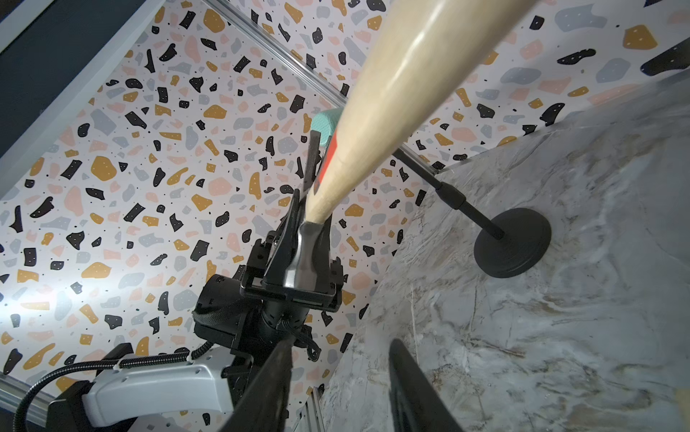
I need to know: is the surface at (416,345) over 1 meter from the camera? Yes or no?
No.
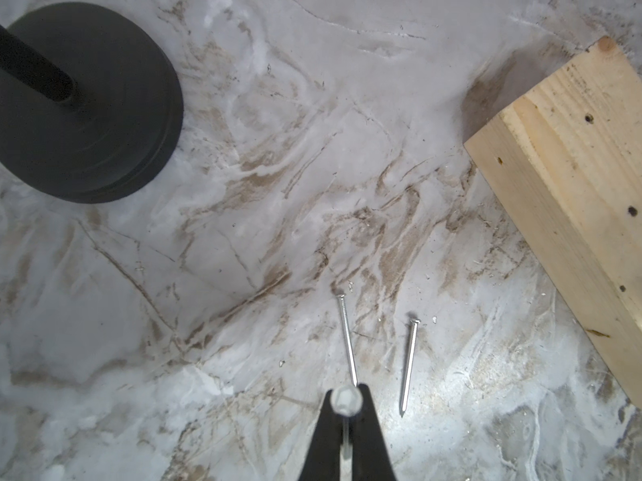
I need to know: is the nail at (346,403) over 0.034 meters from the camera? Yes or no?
Yes.
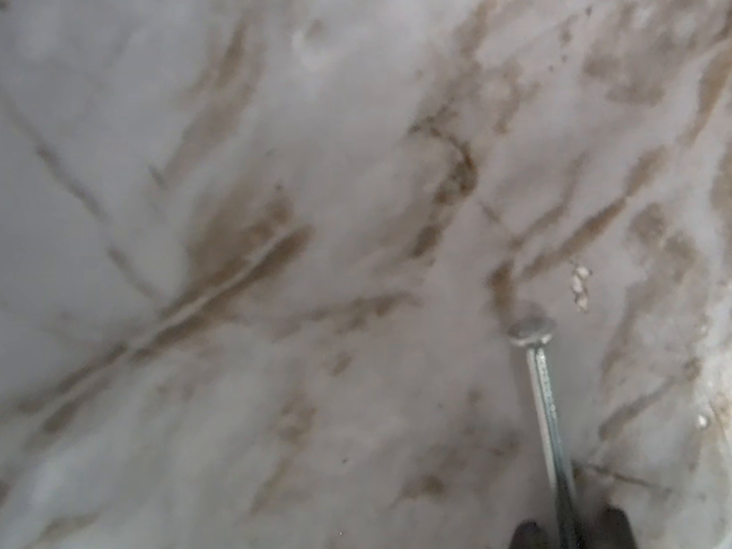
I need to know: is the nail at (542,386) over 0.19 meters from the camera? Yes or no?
No.
